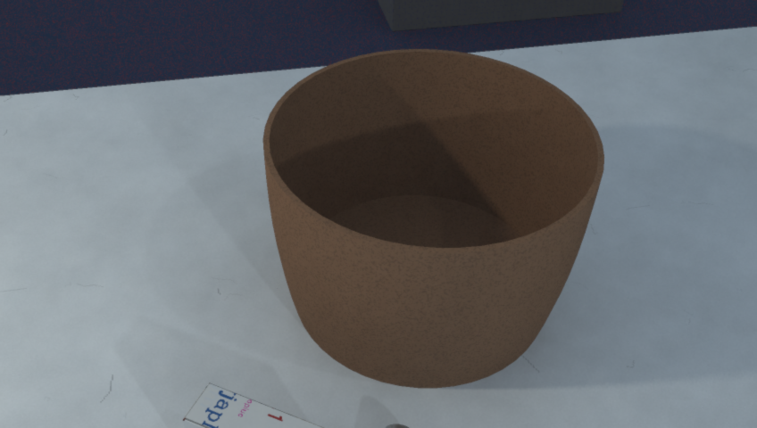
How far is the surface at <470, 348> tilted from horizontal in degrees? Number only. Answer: 83
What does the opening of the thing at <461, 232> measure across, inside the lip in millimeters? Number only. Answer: 151
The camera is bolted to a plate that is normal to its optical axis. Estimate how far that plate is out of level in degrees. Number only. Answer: 49
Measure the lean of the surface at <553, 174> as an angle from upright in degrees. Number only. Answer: 5
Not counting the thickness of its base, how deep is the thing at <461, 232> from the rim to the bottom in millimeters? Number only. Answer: 93
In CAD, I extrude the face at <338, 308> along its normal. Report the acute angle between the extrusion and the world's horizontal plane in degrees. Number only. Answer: 5
